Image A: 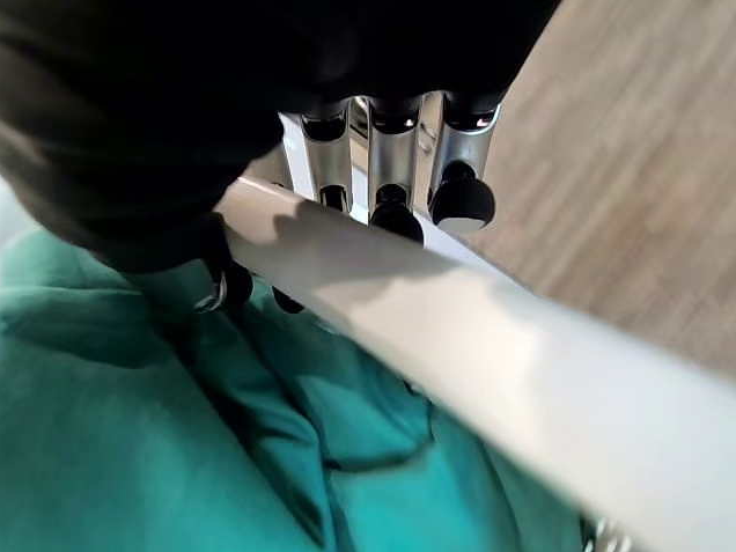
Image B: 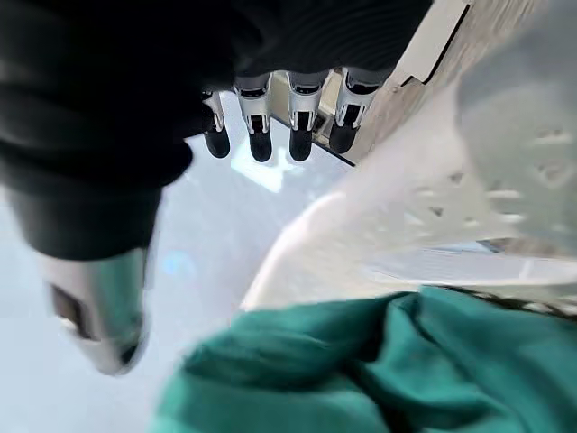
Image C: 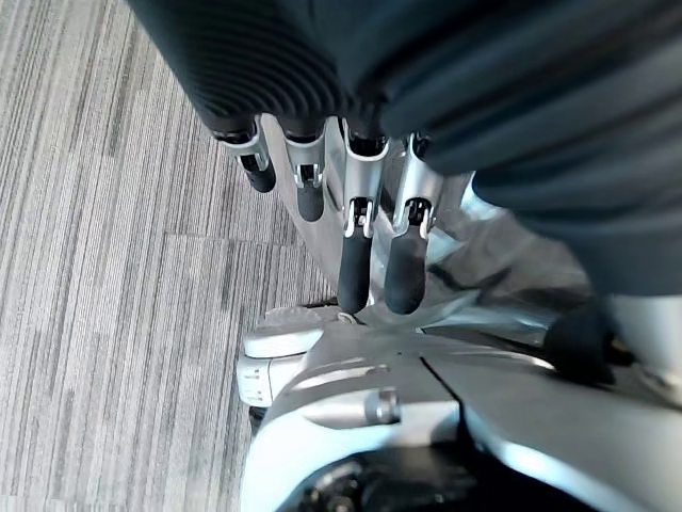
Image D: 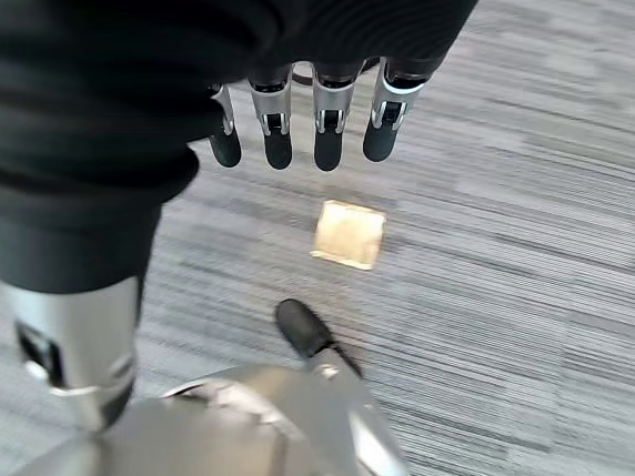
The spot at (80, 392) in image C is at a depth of 583mm.
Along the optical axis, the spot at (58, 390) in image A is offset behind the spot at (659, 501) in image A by 56mm.
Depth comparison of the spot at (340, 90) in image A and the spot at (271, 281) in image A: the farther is the spot at (271, 281) in image A.
